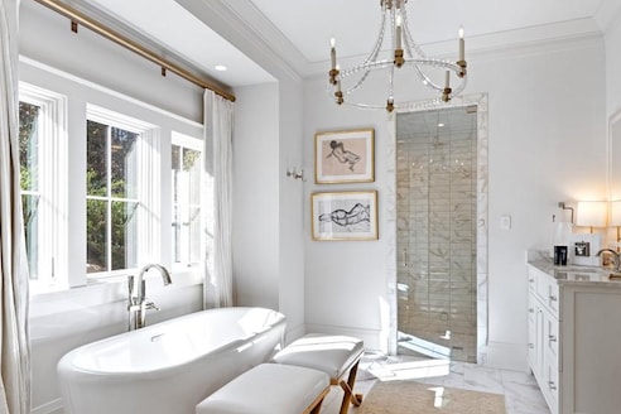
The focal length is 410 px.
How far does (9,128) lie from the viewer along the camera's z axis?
6.46 feet

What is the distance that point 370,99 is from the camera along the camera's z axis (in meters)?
4.01

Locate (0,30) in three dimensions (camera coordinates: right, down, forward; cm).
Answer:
(-144, -81, 192)

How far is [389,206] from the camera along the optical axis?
3895 mm

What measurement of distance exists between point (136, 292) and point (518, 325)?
306 centimetres

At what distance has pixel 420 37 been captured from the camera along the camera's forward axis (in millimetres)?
3515

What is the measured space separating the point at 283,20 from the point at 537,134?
2273 mm

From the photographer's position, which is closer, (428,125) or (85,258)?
(85,258)

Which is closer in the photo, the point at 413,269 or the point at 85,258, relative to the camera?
the point at 85,258

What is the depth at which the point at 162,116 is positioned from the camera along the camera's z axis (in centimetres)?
311

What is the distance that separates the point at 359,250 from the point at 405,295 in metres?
0.61

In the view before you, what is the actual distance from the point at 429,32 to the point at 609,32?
1315 millimetres

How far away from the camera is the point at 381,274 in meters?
3.92

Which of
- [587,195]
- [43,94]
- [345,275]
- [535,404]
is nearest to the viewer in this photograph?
[43,94]

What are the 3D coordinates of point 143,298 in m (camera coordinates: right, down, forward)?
(-1.13, 0.62, 2.71)

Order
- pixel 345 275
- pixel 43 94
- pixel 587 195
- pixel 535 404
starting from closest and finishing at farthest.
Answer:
pixel 43 94
pixel 535 404
pixel 587 195
pixel 345 275

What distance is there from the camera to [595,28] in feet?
10.7

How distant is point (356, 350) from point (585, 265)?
1845 millimetres

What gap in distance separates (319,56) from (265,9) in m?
0.93

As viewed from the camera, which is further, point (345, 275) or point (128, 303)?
point (345, 275)

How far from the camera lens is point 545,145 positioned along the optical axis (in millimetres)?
3470

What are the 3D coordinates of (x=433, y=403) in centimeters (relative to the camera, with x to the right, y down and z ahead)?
(85, 136, 279)

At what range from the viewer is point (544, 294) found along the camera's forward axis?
104 inches
